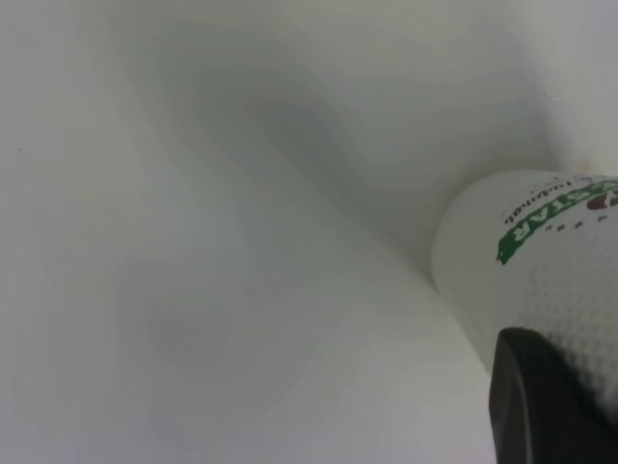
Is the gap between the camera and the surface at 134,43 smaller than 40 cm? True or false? true
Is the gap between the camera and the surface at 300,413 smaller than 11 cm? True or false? false
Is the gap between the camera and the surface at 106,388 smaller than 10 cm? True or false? false
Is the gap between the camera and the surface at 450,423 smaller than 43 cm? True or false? true
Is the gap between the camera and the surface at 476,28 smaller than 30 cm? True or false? true
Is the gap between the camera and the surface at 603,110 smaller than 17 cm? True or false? false
